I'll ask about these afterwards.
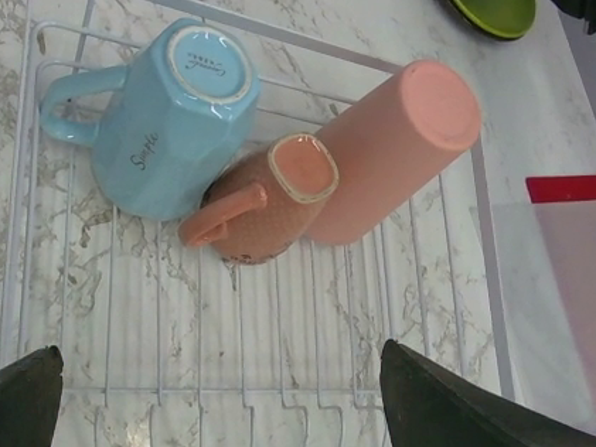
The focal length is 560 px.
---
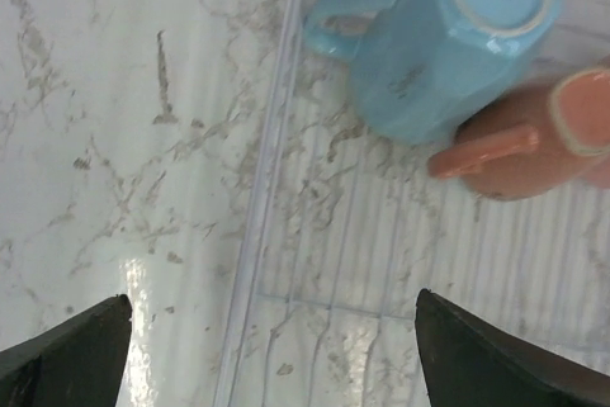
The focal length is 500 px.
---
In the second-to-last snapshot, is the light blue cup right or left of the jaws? left
